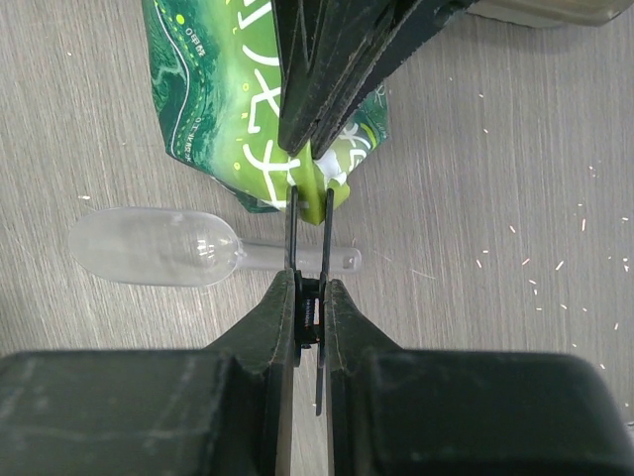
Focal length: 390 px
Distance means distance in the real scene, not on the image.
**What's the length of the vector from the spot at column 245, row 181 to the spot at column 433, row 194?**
239 mm.

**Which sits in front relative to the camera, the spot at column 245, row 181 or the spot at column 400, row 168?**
The spot at column 245, row 181.

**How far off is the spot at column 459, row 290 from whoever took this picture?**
401 mm.

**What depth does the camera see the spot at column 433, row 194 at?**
382 mm.

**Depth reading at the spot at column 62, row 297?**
319 mm.

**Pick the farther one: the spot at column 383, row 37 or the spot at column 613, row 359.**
The spot at column 613, row 359.

